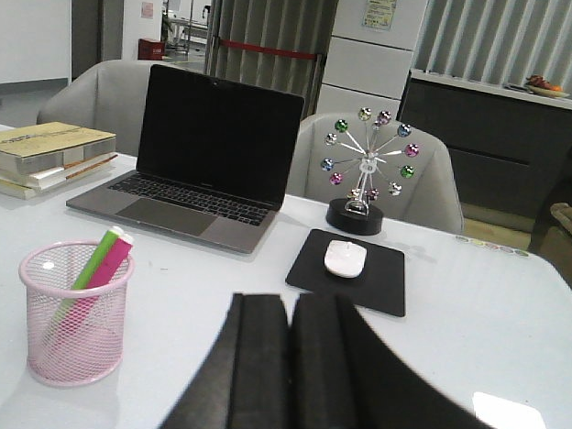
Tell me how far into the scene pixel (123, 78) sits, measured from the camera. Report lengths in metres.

1.230 metres.

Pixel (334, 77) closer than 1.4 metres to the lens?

No.

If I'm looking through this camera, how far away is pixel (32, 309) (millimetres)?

368 millimetres.

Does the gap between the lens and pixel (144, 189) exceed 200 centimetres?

No.

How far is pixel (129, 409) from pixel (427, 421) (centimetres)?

37.4 centimetres.

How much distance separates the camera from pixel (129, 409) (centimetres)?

38.5 centimetres.

